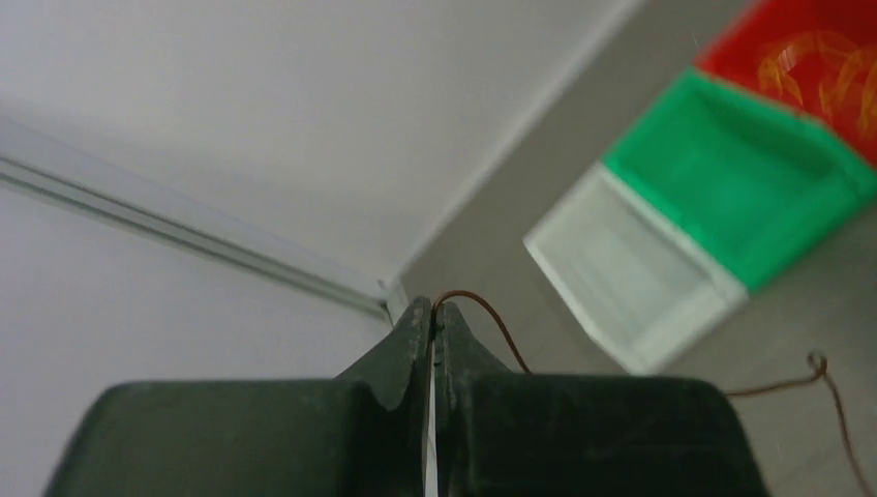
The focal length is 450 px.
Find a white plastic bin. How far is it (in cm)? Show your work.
Location: (646, 290)
Opposite edges: (554, 207), (696, 338)
Apparent span = √((696 - 554)² + (338 - 207)²) = 193 px
Real span ≈ 19.1 cm
Distance from the camera = focal length × real span / apparent span = 450 × 19.1 / 193 = 44.5 cm
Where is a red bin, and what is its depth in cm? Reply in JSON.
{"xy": [795, 52], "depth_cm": 41.6}
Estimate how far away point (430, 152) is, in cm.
71.0
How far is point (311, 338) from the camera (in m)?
0.691
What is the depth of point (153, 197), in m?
0.619
